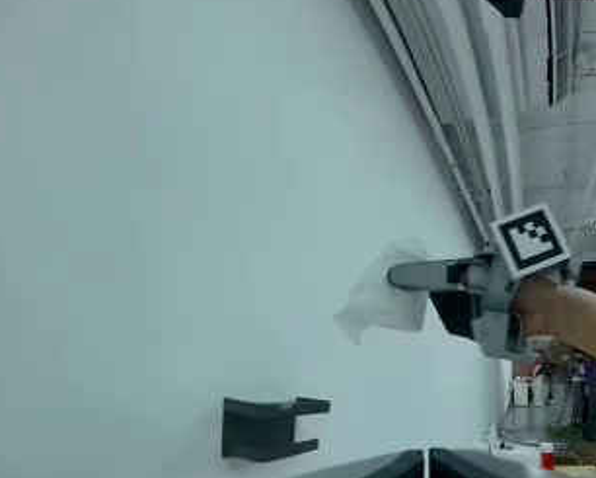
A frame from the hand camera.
> How far is the spot at pixel (476, 82) from where the picture was taken, in mm? Number only.
1363
> How far off is the spot at pixel (367, 100) from whoever took this picture, in mm? Number only.
1063
> Estimate the camera's range to the spot at pixel (376, 434). Report lengths in mm. Number only.
751
> distance camera the spot at pixel (468, 318)
Report lengths in mm. Number only.
296
> Tell me the distance from the camera to the spot at pixel (312, 174). Report lengths in mm. Number only.
758
